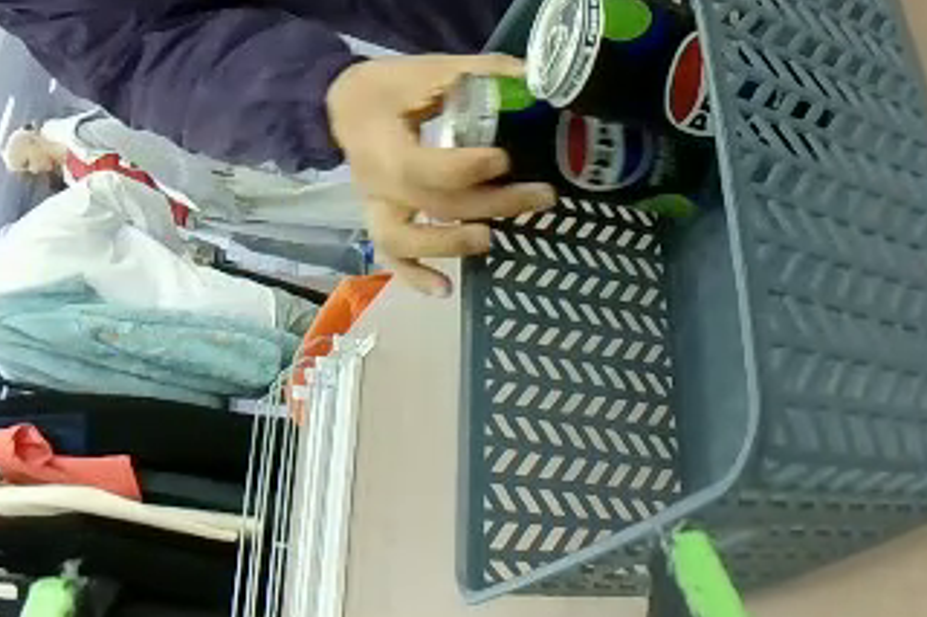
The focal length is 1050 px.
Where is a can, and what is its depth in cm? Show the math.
Position in the image: (592, 157)
Opposite edges: (559, 189), (584, 115)
Apparent span = sqrt((584 - 559)^2 + (189 - 115)^2) = 78 px
True span: about 4.0 cm
Distance from the camera = focal length * true span / apparent span = 1050 * 4.0 / 78 = 53.8 cm
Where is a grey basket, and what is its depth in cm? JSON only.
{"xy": [766, 369], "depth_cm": 29.8}
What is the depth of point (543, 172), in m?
0.543
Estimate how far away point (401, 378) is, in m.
1.062
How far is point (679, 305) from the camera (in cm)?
55.4
